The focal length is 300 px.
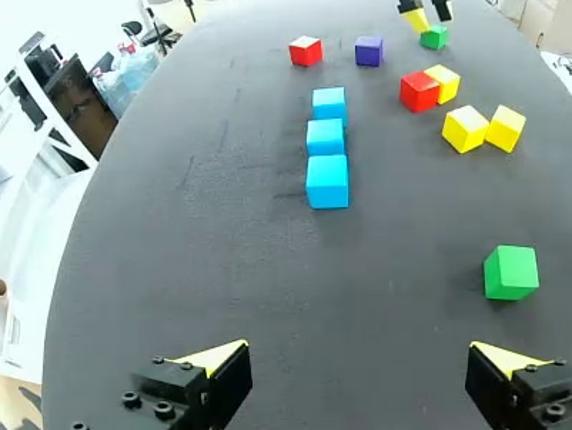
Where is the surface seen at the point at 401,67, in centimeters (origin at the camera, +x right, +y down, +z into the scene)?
(13.6, -19.2, 33.1)

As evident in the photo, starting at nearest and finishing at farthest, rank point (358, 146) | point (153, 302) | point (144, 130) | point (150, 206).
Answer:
point (153, 302) < point (358, 146) < point (150, 206) < point (144, 130)

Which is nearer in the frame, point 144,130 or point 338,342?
point 338,342

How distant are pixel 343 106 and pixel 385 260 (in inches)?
6.00

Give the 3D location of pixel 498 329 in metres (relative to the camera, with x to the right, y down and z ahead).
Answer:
(0.145, 0.080, 0.159)

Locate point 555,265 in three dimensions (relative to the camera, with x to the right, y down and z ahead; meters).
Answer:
(0.213, 0.038, 0.166)

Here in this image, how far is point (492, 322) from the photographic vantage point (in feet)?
0.535

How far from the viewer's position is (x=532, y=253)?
0.152 metres

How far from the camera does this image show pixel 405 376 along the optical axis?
0.536 feet

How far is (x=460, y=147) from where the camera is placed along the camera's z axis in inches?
9.41

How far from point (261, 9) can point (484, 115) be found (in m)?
0.523

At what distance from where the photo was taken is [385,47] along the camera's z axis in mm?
364

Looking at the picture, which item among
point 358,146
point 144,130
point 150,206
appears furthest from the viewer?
point 144,130

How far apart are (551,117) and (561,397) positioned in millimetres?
360

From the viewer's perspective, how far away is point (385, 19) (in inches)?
16.61

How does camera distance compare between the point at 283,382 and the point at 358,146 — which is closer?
the point at 283,382

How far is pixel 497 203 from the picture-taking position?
0.682ft

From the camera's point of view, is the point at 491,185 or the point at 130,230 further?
the point at 130,230

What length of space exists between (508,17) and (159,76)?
257.4 centimetres

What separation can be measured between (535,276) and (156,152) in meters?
0.396

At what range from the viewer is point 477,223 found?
0.204 m

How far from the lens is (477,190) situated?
0.219 m

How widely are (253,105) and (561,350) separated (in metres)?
0.391
